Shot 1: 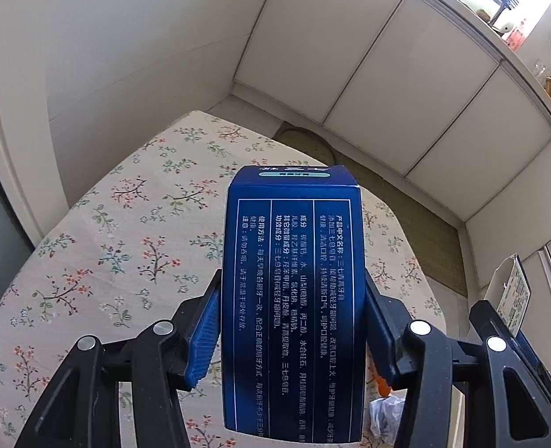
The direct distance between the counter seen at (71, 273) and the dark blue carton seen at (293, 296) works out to 11.3 inches.
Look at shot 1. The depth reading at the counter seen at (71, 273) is 9.7 inches.
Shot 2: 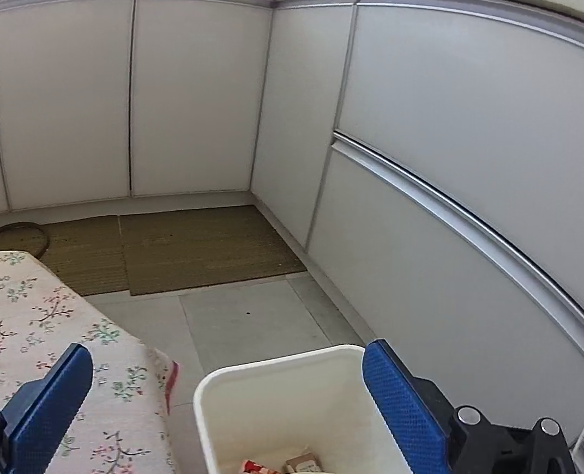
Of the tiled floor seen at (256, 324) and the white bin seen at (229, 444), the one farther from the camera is the tiled floor.
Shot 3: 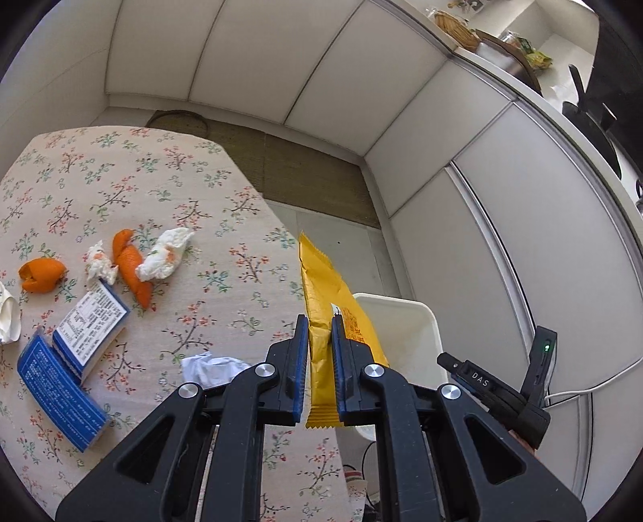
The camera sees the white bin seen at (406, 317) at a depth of 18.2 inches.
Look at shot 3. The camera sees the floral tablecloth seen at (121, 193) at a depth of 9.9 inches.
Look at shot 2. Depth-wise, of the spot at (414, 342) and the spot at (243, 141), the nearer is the spot at (414, 342).
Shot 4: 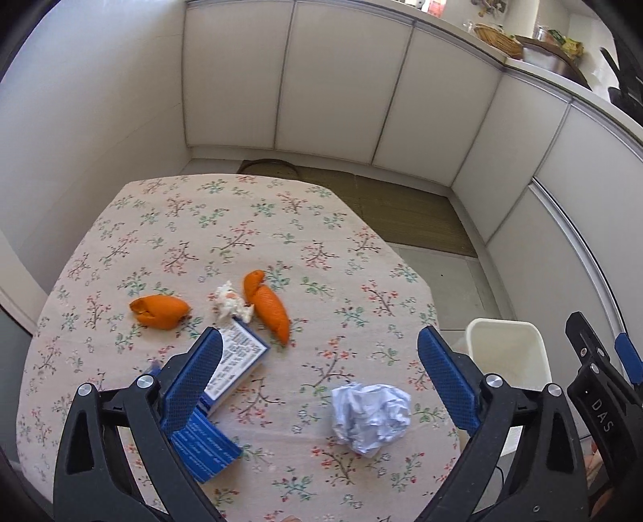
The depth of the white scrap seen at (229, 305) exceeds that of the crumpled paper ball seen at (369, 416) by 2.7 inches.
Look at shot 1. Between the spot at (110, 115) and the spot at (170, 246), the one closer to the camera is the spot at (170, 246).
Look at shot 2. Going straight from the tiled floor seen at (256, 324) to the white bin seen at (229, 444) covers 14.6 inches.
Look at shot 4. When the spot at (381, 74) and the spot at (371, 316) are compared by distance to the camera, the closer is the spot at (371, 316).
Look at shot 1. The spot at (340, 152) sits 43.1 inches from the camera.
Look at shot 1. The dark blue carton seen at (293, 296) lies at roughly 3.7 inches from the camera.
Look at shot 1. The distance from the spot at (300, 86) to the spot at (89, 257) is 36.0 inches.
